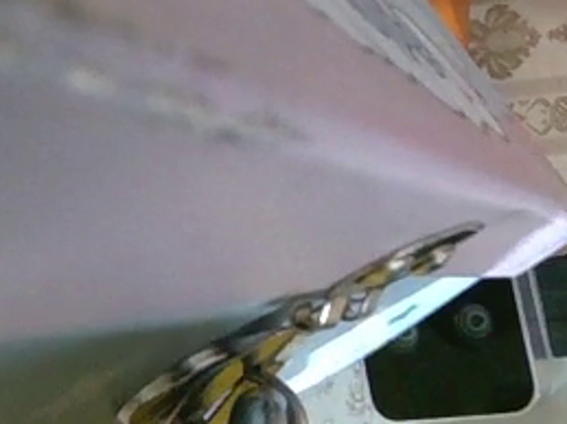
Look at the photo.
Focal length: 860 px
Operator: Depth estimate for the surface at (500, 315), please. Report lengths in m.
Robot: 0.190 metres.
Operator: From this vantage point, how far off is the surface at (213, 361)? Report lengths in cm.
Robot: 8.8 centimetres.
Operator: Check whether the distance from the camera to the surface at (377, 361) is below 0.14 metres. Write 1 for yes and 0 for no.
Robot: 0
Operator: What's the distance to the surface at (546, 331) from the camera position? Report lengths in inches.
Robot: 7.6 inches.
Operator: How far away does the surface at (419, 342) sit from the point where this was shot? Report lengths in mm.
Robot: 200 millimetres.
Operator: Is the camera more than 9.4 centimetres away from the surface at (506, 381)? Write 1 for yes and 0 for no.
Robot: 1
